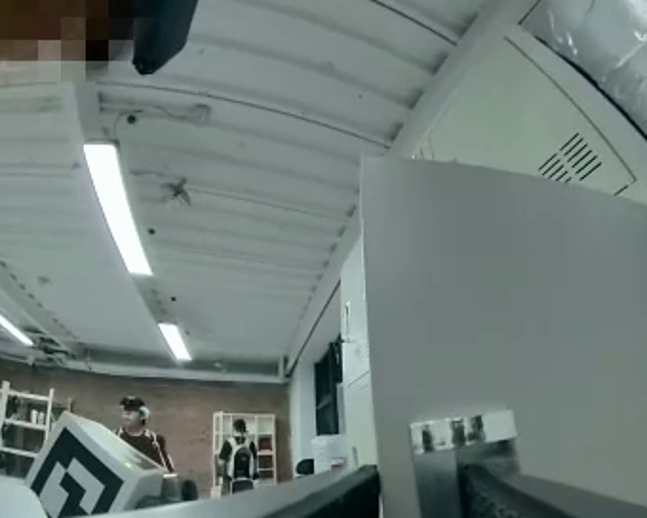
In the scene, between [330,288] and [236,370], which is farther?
[236,370]

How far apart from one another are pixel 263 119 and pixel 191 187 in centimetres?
77.4

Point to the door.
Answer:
(568, 326)

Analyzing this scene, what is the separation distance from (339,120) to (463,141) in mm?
1425

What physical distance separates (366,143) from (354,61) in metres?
0.518

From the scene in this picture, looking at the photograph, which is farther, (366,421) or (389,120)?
(389,120)

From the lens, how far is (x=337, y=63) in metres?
1.481

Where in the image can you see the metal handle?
(463, 435)

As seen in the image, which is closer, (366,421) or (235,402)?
(366,421)

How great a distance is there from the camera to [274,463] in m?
3.968

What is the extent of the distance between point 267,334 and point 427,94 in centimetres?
362.5

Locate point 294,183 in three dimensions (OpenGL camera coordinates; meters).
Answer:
(-0.218, 0.534, -2.147)

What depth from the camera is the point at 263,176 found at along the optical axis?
2097mm

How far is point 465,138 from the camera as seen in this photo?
1.534 feet

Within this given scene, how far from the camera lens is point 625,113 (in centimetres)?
23.4

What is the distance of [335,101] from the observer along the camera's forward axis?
1.655 meters

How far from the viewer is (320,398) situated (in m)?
3.856

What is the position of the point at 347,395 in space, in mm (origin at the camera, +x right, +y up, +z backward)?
(55, -402, -802)

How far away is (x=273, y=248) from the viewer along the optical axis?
271.2 cm
